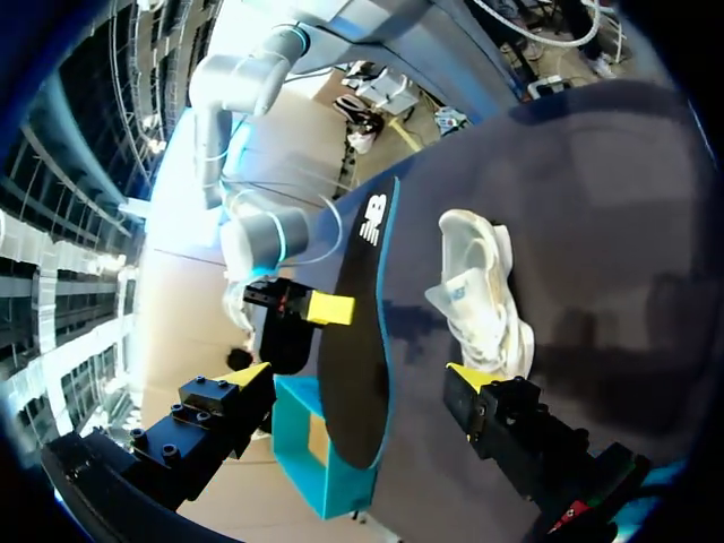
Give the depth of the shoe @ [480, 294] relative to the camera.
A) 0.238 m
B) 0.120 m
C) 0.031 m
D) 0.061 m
A)
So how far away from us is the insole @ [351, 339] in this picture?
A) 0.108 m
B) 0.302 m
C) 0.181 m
C)
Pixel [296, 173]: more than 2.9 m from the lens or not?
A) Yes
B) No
B)
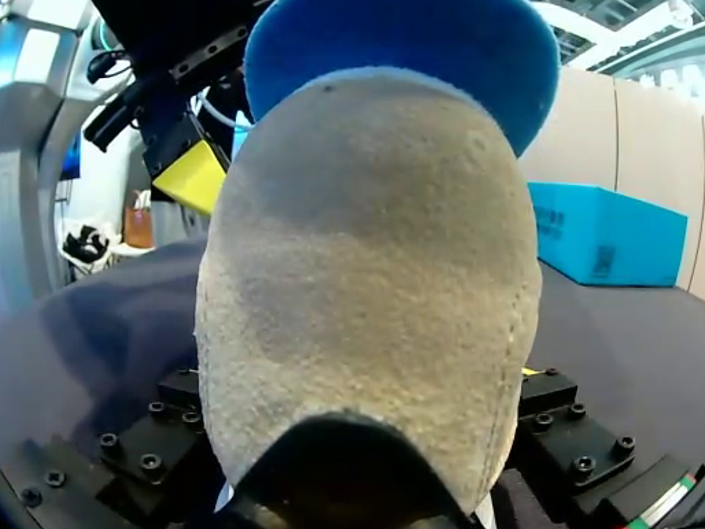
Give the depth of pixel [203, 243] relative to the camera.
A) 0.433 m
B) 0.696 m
A)
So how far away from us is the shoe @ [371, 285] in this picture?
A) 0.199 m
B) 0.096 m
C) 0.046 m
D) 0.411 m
C)
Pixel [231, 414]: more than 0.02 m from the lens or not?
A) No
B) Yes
B)
